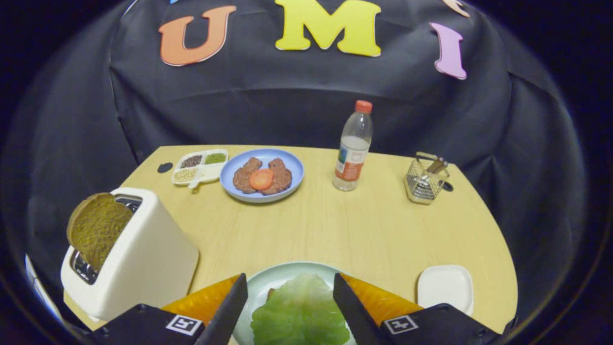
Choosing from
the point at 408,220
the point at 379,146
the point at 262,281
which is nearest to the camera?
the point at 262,281

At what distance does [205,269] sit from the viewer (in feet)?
0.850

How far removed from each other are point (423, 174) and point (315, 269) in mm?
342

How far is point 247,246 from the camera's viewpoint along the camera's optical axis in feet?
1.027

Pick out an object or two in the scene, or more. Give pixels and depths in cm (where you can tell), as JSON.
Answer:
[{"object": "bread slice", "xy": [96, 227]}, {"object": "divided dish", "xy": [200, 166], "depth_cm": 49.3}, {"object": "empty white tray", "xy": [445, 287]}, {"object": "toaster", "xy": [140, 261], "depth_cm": 13.1}, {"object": "blue plate", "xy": [293, 169], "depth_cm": 50.1}, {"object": "pale green plate", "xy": [263, 285], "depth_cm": 24.1}]

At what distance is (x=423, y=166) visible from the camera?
0.405 m

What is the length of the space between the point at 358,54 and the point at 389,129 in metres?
0.355

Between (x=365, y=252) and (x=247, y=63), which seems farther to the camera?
(x=247, y=63)

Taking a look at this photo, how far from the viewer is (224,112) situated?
0.661 m

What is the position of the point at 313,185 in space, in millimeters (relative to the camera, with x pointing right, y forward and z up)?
(18, 480, -35)

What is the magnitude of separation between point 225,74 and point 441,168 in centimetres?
71.8

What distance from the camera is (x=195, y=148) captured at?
0.628 meters

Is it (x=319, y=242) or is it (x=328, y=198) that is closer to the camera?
(x=319, y=242)

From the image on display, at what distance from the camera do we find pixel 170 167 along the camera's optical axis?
0.508 meters

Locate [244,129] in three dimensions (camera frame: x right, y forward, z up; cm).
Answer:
(-23.0, 70.7, 19.2)

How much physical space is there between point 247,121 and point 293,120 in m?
0.167

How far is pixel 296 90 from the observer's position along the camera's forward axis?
0.632 m

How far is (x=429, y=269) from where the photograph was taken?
0.269 metres
